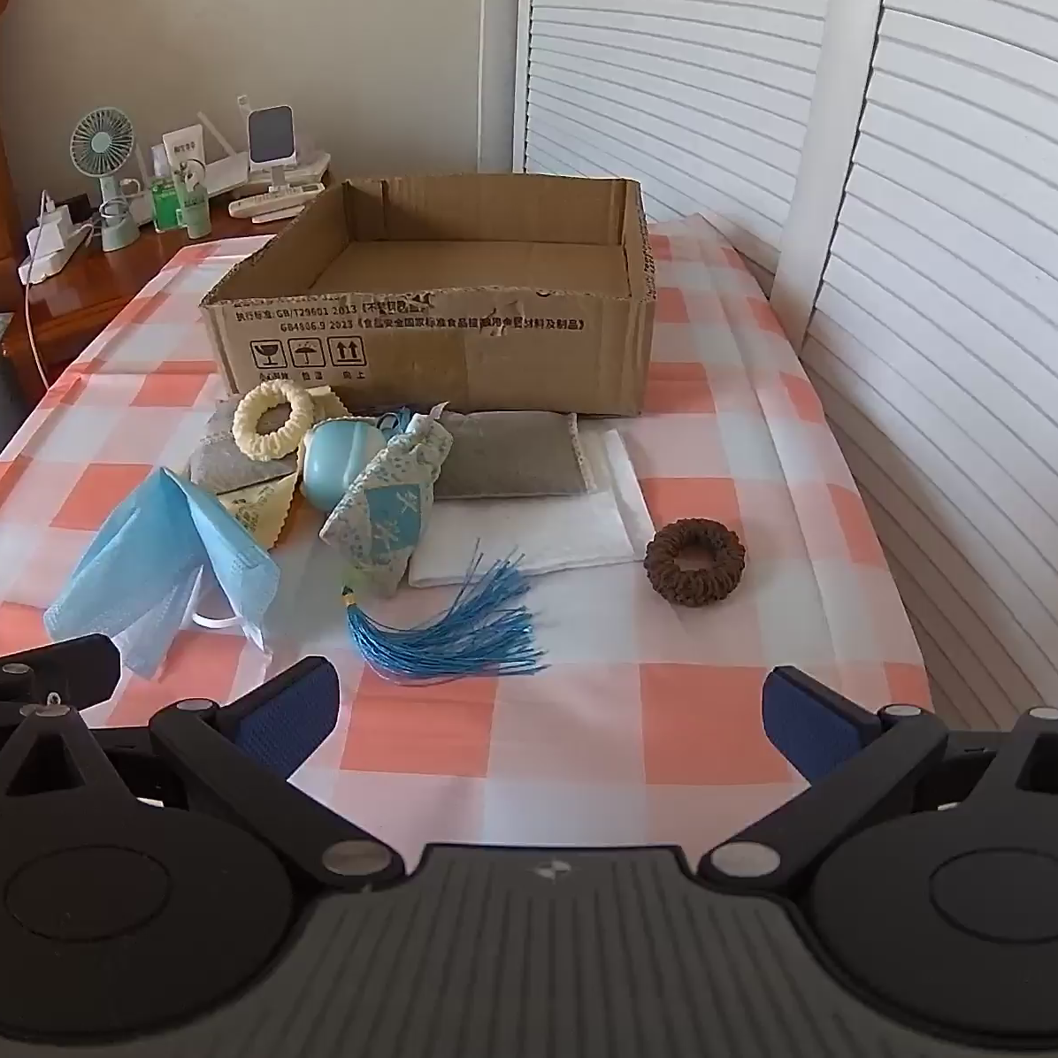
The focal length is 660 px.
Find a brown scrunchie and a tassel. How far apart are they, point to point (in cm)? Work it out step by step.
Brown scrunchie: pixel (694, 561), depth: about 29.8 cm
Tassel: pixel (450, 625), depth: about 27.6 cm
Offset in the image plane: about 11.2 cm
Depth offset = 29.8 - 27.6 = 2.2 cm
Distance = sqrt(offset in the image plane^2 + depth offset^2) = sqrt(11.2^2 + 2.2^2) = 11.4 cm
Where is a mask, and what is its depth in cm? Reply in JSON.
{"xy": [167, 563], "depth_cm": 26.2}
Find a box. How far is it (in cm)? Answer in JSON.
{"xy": [443, 323], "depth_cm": 33.2}
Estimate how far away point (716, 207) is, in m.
0.617
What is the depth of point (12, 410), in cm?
62.5
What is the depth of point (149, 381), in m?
0.406
